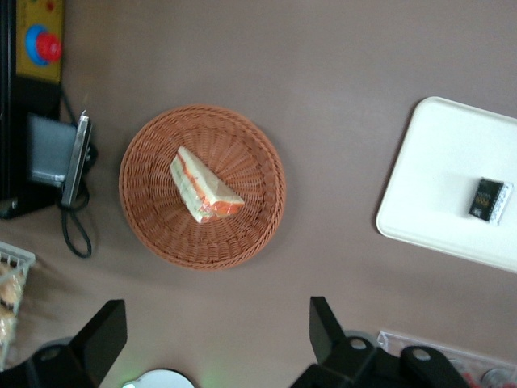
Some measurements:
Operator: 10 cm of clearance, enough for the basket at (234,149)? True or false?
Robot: false
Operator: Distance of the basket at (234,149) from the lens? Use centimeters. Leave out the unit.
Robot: 57
